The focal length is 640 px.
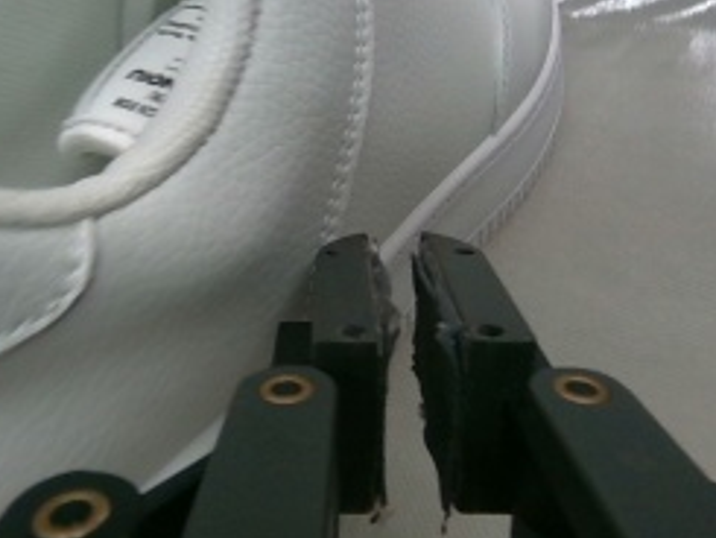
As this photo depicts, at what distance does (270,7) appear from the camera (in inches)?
3.86

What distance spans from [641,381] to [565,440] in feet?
0.331

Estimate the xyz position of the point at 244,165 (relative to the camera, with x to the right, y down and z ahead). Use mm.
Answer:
(-18, -16, 99)

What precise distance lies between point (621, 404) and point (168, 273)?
0.200ft

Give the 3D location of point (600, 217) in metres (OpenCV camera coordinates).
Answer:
(0.069, -0.015, 0.183)

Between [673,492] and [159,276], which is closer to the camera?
[673,492]

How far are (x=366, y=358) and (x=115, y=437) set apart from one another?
43 mm

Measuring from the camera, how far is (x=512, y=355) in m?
0.075

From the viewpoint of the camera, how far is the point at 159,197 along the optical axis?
90 millimetres

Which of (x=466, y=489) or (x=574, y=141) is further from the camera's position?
(x=574, y=141)

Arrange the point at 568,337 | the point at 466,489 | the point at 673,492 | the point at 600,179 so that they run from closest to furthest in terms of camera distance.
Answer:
the point at 673,492 → the point at 466,489 → the point at 568,337 → the point at 600,179

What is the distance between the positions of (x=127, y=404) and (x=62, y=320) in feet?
0.052

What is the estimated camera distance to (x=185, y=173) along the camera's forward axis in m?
0.092

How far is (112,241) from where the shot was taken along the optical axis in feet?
0.288

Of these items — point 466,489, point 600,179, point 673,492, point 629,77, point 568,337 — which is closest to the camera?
point 673,492

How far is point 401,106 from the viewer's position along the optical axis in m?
0.124

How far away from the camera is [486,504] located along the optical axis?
7.9 cm

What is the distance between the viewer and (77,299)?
0.284 ft

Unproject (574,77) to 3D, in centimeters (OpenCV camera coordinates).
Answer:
(7.6, -6.7, 22.2)

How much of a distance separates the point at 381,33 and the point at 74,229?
0.219 feet

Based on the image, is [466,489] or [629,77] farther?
[629,77]

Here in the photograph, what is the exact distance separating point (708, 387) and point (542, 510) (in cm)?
9.8

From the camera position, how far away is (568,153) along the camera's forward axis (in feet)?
0.660
